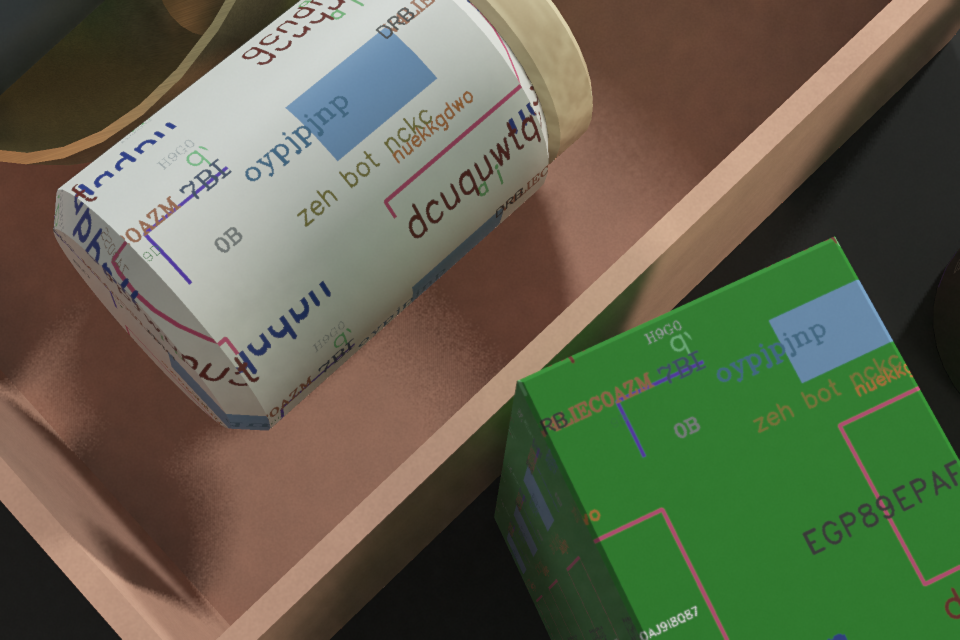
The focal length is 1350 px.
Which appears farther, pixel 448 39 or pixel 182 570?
pixel 182 570

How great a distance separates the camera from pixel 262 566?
39.5 centimetres

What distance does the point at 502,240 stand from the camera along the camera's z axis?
1.383ft

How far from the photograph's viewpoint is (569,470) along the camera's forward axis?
8.23 inches

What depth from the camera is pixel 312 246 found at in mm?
276

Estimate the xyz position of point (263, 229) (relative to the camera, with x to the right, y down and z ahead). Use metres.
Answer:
(-0.044, -0.018, 0.272)

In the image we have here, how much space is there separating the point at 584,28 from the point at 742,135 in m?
0.062

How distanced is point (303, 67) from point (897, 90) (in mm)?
230

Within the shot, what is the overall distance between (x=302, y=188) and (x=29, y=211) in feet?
0.593

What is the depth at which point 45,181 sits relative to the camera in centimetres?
42.5

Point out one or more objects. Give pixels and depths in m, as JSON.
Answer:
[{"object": "jar", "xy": [320, 187], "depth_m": 0.277}]

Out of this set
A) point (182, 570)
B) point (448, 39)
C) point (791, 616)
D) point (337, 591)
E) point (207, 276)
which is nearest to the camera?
point (791, 616)

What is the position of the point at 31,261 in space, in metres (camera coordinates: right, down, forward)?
(-0.139, -0.018, 0.418)

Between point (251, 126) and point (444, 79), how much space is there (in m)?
0.042

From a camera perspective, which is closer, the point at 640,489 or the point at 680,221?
the point at 640,489

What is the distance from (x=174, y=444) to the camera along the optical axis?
0.404 meters

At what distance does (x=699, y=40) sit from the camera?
1.441 ft

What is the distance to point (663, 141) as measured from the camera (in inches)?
16.94
